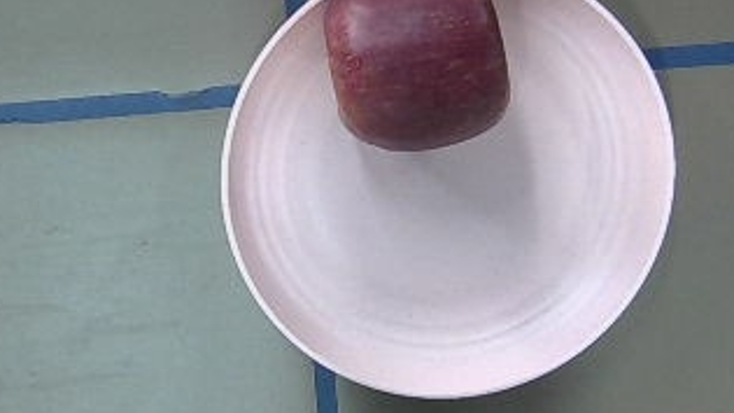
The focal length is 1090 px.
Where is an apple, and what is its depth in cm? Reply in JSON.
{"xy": [418, 54], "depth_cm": 40.3}
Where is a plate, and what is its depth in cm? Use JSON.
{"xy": [462, 292], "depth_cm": 50.1}
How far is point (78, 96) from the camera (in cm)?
48.4
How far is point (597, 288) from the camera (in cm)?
49.1
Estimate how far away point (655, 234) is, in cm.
47.7
